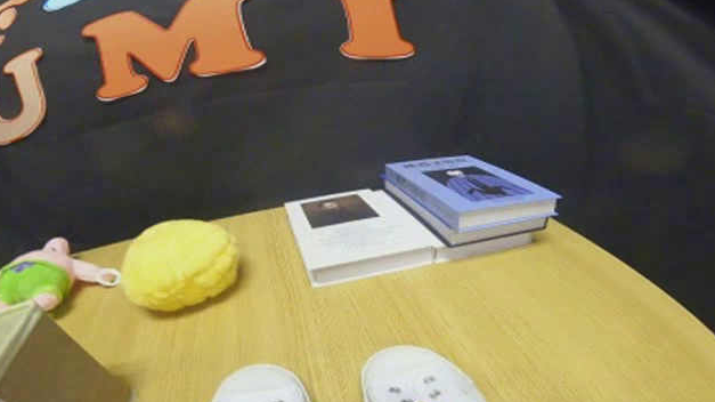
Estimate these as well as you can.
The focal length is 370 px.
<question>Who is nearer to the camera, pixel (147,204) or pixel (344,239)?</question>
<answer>Pixel (344,239)</answer>
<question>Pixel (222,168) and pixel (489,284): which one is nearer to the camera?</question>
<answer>Pixel (489,284)</answer>
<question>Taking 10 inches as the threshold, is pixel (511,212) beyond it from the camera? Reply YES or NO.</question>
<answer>YES</answer>
